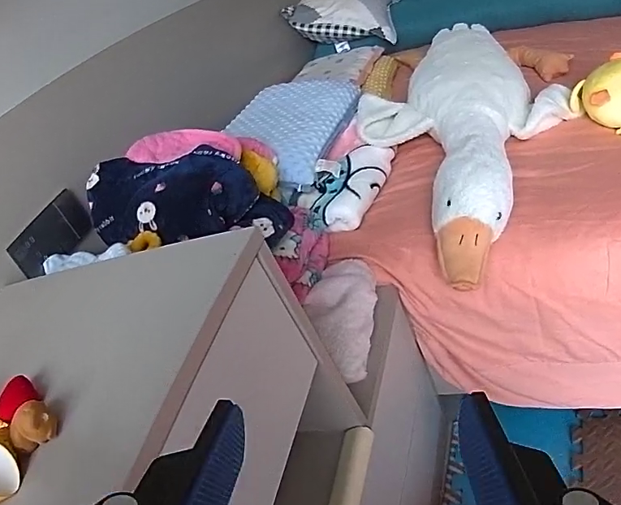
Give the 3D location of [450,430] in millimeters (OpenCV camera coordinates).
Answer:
(311, 399, 1041)

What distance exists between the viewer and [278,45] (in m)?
1.665

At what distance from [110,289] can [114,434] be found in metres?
0.210

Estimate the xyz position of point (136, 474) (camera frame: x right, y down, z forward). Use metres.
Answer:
(-0.113, 0.138, 0.282)

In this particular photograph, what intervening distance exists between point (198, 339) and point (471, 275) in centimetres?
46.0

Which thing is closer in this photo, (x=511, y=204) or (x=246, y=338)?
(x=246, y=338)

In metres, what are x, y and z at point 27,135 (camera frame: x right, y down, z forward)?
(-0.493, -0.208, 0.750)

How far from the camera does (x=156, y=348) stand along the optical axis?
0.373 metres

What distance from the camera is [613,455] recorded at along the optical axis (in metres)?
0.791

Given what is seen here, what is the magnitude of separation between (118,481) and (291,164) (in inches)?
28.32

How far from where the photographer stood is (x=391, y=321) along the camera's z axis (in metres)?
0.779

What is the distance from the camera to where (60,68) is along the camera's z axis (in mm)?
826

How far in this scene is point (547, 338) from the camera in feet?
2.548

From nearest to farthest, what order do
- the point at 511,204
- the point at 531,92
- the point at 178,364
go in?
the point at 178,364, the point at 511,204, the point at 531,92

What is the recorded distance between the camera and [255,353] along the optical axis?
0.434m

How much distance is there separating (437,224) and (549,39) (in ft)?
3.434

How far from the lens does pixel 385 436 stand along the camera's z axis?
67.7 cm

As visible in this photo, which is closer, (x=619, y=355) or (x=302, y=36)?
(x=619, y=355)

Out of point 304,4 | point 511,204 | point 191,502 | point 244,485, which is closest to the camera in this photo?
point 191,502

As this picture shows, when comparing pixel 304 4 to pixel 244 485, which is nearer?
pixel 244 485

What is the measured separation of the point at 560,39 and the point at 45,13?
4.657ft

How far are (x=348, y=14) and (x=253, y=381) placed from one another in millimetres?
1626

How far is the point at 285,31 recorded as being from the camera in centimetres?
172.9
